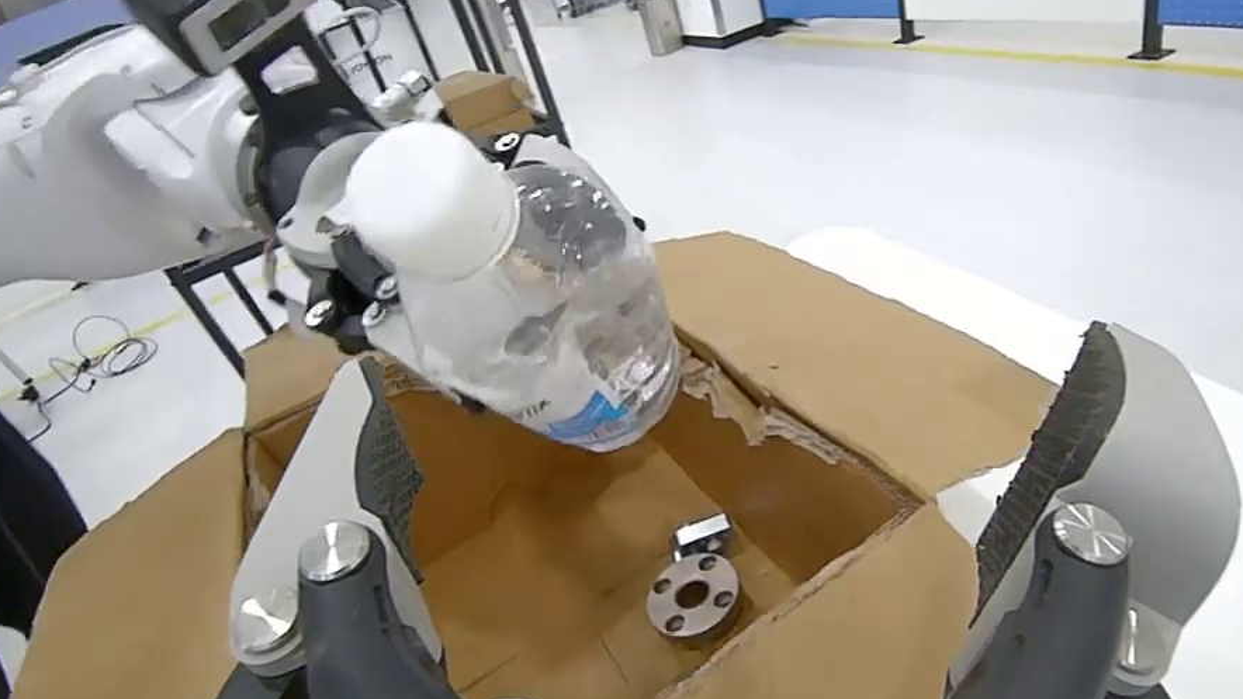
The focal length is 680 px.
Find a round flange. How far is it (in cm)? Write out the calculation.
Location: (696, 604)
Edge pixels: (647, 597), (741, 597)
Size in pixels = 741 − 647 = 94 px
True size ≈ 5.5 cm
Depth = focal length × true size / size in pixels = 680 × 5.5 / 94 = 39.8 cm
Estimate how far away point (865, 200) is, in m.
2.171
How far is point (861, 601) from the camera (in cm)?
21.7
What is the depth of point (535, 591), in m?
0.448
